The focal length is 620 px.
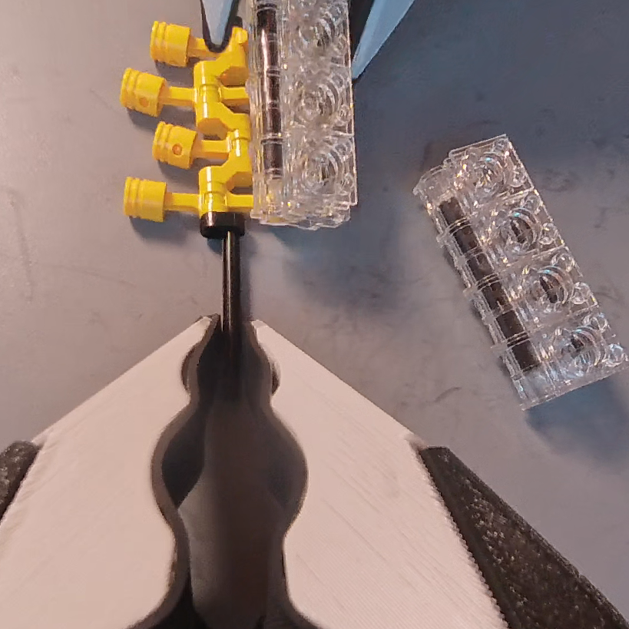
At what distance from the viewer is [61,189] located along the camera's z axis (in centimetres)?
15.9

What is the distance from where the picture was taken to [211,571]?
0.434ft

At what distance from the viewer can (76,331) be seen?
14.6 cm

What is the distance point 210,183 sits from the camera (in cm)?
15.9

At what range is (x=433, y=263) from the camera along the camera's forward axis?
0.174 meters

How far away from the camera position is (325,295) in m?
0.164

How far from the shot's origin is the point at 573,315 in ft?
0.509
